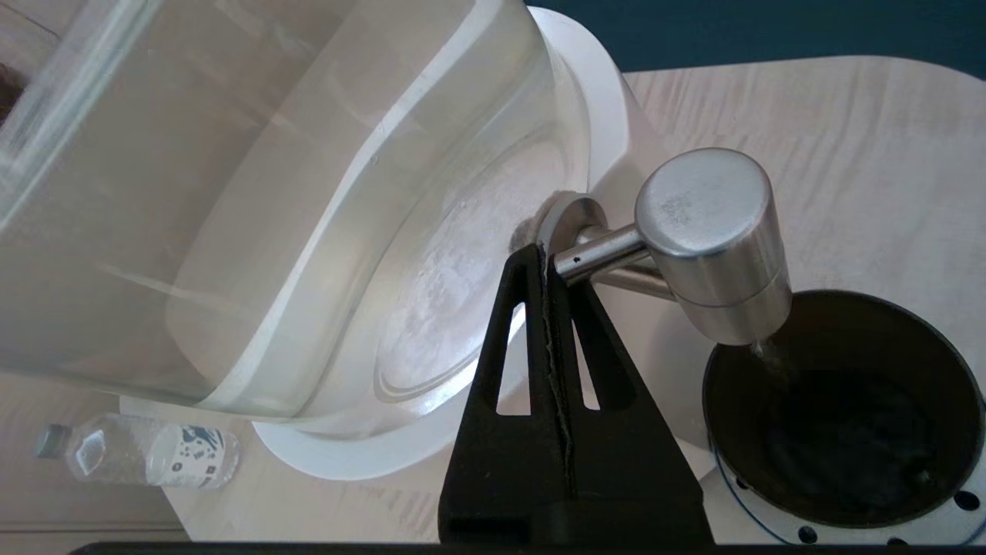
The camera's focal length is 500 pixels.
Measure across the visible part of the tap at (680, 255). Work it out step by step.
Real size ≈ 4.3 cm
Edge pixels: (564, 279), (780, 235)
Size in the image = √((780 − 564)² + (279 − 235)²) = 220 px
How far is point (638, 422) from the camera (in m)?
0.08
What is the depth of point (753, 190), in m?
0.09
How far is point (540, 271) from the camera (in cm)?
11.6
